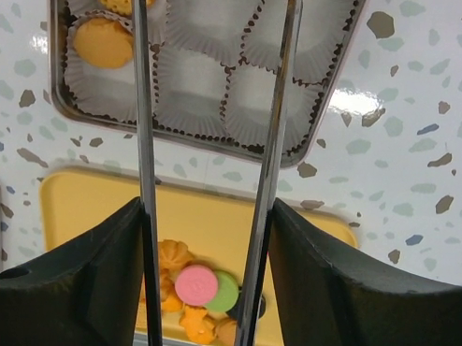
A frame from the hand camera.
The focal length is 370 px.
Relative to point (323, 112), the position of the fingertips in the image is lower.
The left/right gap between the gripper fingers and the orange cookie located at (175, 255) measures 1.4 in to the left.
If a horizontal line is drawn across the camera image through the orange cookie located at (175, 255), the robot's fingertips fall above it.
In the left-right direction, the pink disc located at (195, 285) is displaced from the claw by 0.5 in to the left.
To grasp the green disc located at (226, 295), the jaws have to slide right.
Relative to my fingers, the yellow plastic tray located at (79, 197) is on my left.
